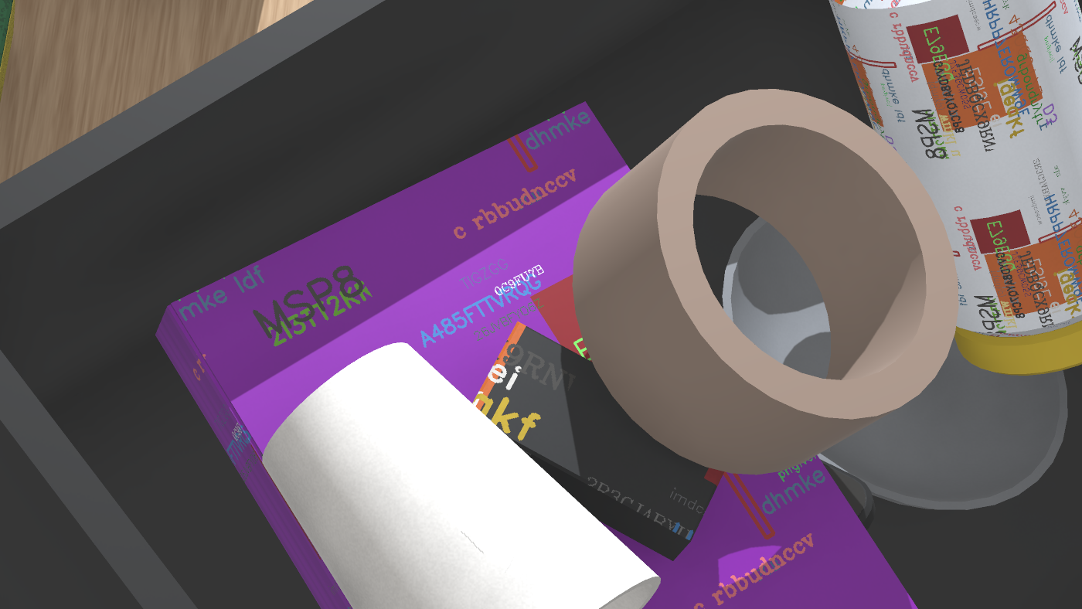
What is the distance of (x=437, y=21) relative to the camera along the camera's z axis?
696 mm

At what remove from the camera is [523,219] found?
27.88 inches

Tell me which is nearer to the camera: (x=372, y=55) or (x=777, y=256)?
(x=372, y=55)

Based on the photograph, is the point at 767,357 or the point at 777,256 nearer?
the point at 767,357

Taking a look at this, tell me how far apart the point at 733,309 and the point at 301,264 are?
0.154 meters

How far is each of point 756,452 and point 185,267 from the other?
19.2cm

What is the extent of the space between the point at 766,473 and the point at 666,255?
0.084 metres

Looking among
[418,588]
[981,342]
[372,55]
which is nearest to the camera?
[418,588]

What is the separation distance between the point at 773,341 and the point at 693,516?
135mm

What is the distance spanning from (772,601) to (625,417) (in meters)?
0.072

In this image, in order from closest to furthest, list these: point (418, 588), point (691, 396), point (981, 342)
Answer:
point (418, 588) → point (691, 396) → point (981, 342)

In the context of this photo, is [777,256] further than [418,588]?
Yes

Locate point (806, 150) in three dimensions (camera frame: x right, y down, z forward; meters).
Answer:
(0.076, -0.044, 0.674)

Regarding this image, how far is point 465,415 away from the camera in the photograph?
0.621m

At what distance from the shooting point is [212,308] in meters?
0.668

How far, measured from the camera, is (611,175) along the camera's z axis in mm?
723

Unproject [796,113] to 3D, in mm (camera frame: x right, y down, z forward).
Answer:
(72, -54, 664)

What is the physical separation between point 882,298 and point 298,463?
0.589 ft

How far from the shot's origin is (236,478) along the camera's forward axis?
0.762 m

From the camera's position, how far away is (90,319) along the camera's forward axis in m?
0.707

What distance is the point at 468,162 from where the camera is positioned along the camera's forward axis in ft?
2.329

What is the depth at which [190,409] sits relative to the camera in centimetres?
76.8

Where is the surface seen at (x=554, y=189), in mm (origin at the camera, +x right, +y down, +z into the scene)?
(4, -35, 715)
